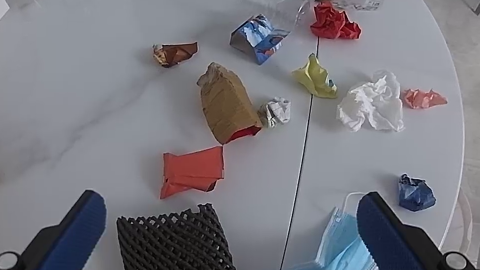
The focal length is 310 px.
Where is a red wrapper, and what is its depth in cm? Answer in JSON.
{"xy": [192, 172], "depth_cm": 32.4}
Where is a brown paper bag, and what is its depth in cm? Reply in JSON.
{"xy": [226, 104], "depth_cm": 34.6}
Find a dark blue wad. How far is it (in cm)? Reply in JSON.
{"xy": [416, 193], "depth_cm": 29.6}
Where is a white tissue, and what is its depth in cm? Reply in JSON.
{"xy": [372, 103], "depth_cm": 38.2}
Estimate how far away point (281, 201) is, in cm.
32.9
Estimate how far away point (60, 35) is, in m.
0.489
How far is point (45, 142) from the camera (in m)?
0.380
